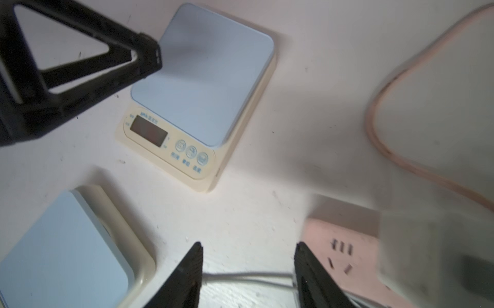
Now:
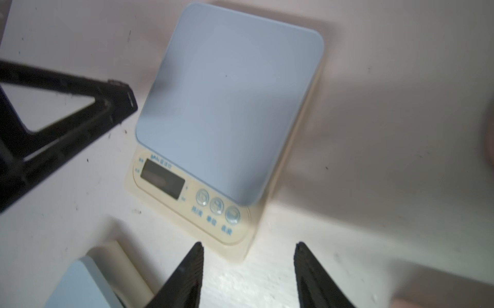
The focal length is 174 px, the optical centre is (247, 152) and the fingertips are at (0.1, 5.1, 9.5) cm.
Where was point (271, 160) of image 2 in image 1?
[234, 117]
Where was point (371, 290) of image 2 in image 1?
[294, 214]
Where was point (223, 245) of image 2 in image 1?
[193, 180]
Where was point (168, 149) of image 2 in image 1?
[158, 106]
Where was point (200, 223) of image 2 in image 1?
[177, 164]
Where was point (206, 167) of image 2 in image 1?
[186, 120]
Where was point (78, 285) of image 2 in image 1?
[67, 211]
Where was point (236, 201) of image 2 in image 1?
[208, 145]
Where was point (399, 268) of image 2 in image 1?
[312, 198]
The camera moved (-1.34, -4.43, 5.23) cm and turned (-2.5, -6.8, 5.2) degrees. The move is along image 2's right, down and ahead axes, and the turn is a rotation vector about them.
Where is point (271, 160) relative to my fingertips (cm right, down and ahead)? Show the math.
Same point in image 1: (234, 117)
Lens distortion: small
With the camera's turn undone = (234, 117) rotated by (2.5, 6.8, -5.2) degrees = (251, 110)
Parallax in y = 110 − 160 = -50 px
Pixels from centre = 110 − 152 = -42 px
Depth = (focal length × move down − pixels from centre × move ahead) / parallax = (174 × (-4.43) − (-42) × 5.23) / (-50) = (-770.82 − (-219.66)) / (-50) = -551.16 / (-50) = 11.0 cm
Right of the camera = (x − centre x) × depth / focal length = (271 − 247) × 11.0 / 174 = 1.5 cm
Down from the camera = (y − centre y) × depth / focal length = (160 − 152) × 11.0 / 174 = 0.5 cm
Offset = (right, down, depth) − fingertips = (1.5, 0.5, 11.0) − (0.1, 5.1, 9.5) = (1.4, -4.6, 1.5) cm
Would the fingertips close on that exact spot? no
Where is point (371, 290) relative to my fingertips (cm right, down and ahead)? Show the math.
Same point in image 1: (294, 214)
Lens distortion: small
With the camera's turn undone = (294, 214) rotated by (2.5, 6.8, -5.2) degrees = (321, 202)
Parallax in y = 202 − 290 = -88 px
Pixels from centre = 202 − 152 = 50 px
Depth = (focal length × move down − pixels from centre × move ahead) / parallax = (174 × (-4.43) − 50 × 5.23) / (-88) = (-770.82 − 261.5) / (-88) = -1032.32 / (-88) = 11.7 cm
Right of the camera ≈ 8.3 cm
Down from the camera ≈ 8.8 cm
Offset = (right, down, depth) − fingertips = (8.3, 8.8, 11.7) − (0.1, 5.1, 9.5) = (8.2, 3.7, 2.2) cm
Would the fingertips close on that exact spot? no
